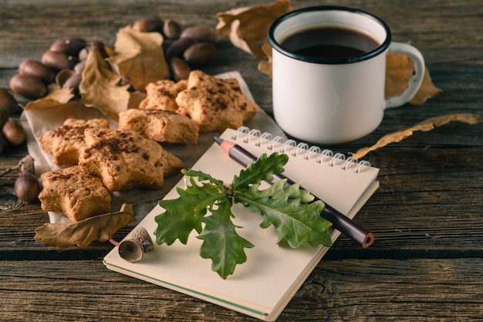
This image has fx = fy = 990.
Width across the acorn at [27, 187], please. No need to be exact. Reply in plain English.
19 millimeters wide.
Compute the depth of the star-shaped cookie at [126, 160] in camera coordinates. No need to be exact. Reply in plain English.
I'd say 711 millimeters.
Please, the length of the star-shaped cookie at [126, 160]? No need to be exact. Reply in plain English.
Roughly 70 millimeters at its longest.
